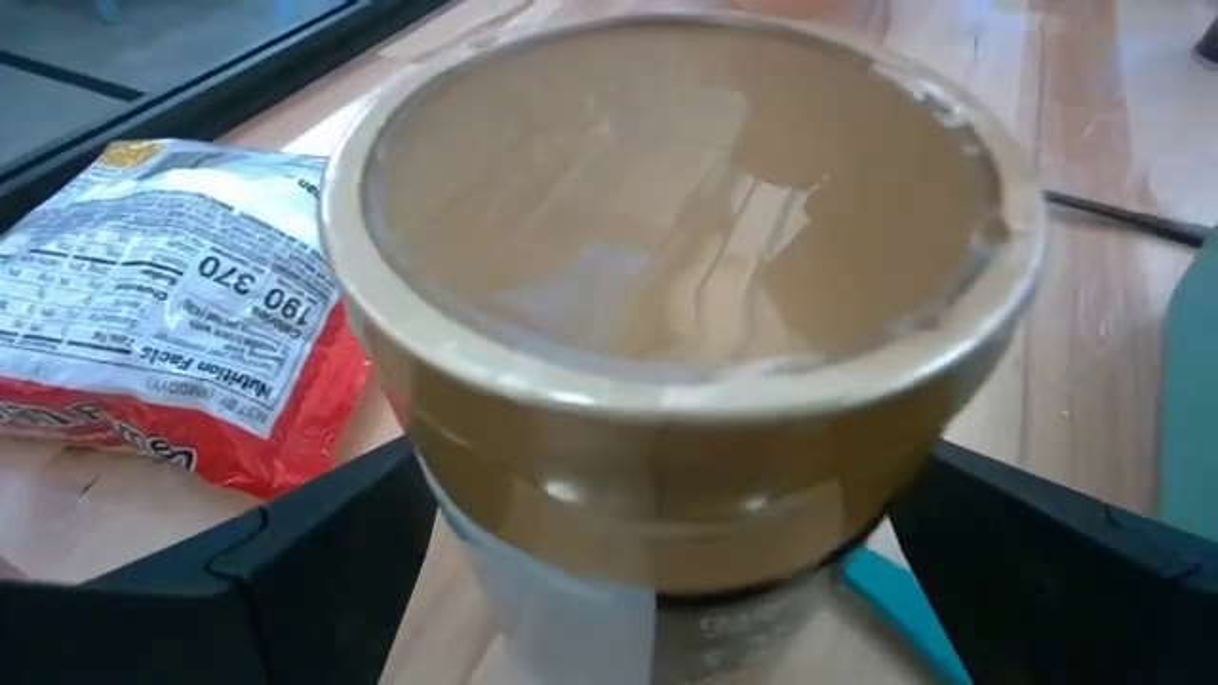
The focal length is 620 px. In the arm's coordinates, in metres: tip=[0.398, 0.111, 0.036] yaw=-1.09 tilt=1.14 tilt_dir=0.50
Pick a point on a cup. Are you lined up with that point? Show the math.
Cup: pixel (686, 324)
Spot straight below the gripper: (663, 567)
Offset right in the image: about 0.003 m
Offset up in the image: about 0.012 m
Image right, in the arm's axes = (cos(yaw), sin(yaw)) = (cos(-1.09), sin(-1.09)) = (0.462, -0.887)
Image up, in the arm's axes = (-sin(yaw), cos(yaw)) = (0.887, 0.462)
Move = offset right * image right + offset up * image up = 0.003 * (0.462, -0.887) + 0.012 * (0.887, 0.462) = (0.012, 0.003) m
Goal = tip + move = (0.398, 0.111) + (0.012, 0.003) = (0.410, 0.114) m
Length of the move = sqrt(0.012^2 + 0.003^2) = 0.012 m
Lined up (within 0.02 m)? 0.012 < 0.02, so yes
